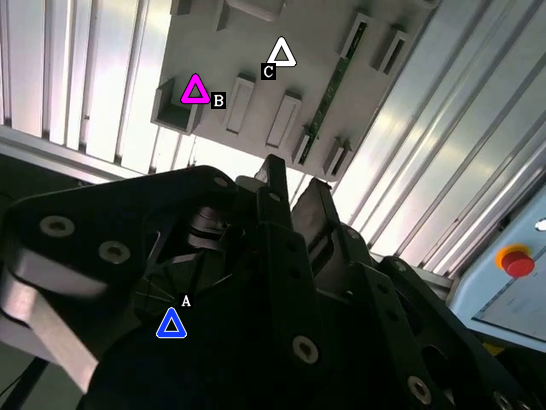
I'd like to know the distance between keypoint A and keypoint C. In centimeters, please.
28.8
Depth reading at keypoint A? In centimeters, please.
6.7
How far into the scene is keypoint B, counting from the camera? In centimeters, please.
32.5
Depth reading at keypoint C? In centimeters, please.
30.5
